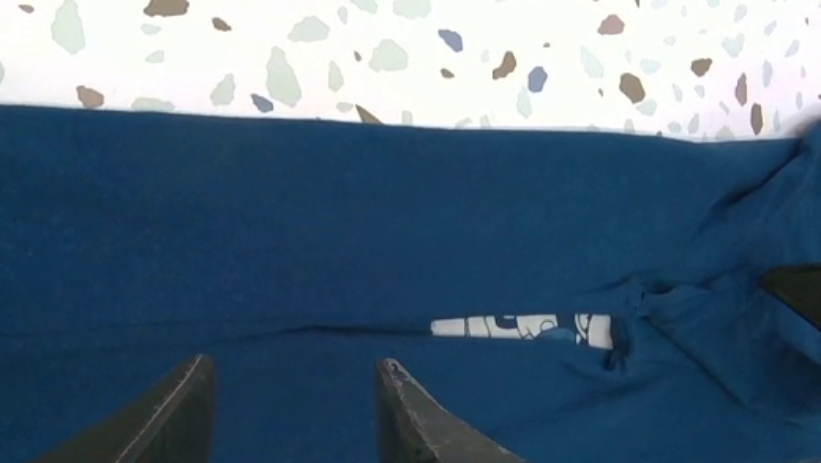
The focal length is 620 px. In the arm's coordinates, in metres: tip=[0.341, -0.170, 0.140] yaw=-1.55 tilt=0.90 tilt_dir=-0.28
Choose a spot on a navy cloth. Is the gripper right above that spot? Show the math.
Navy cloth: pixel (19, 263)
Spot straight below the gripper: (203, 325)
Offset right in the image ≈ -0.070 m
Offset up in the image ≈ 0.025 m
Image right, in the arm's axes = (cos(yaw), sin(yaw)) = (cos(-1.55), sin(-1.55)) = (0.021, -1.000)
Image up, in the arm's axes = (-sin(yaw), cos(yaw)) = (1.000, 0.021)
Move = offset right · image right + offset up · image up = -0.070 · (0.021, -1.000) + 0.025 · (1.000, 0.021) = (0.024, 0.071) m
Target = tip + move = (0.341, -0.170) + (0.024, 0.071) = (0.365, -0.099) m
Length of the move = √(0.024² + 0.071²) = 0.075 m
Lined up (within 0.02 m)? 0.075 ≥ 0.02, so no
